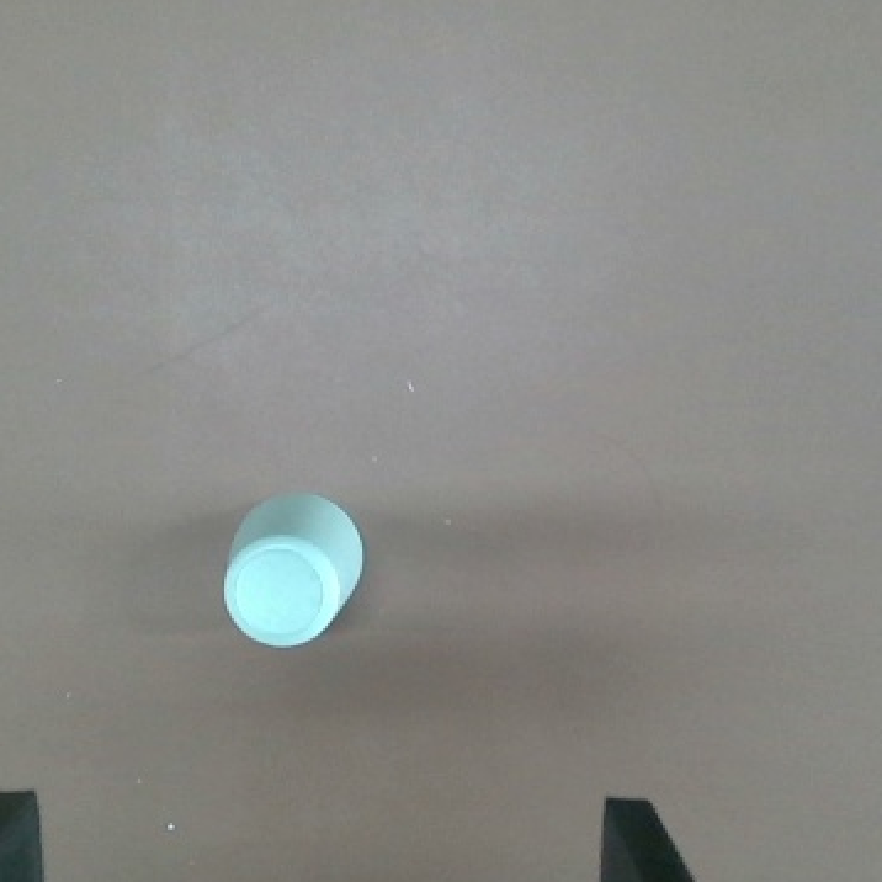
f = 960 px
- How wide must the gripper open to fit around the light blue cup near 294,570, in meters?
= 0.062
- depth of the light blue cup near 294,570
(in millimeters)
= 456
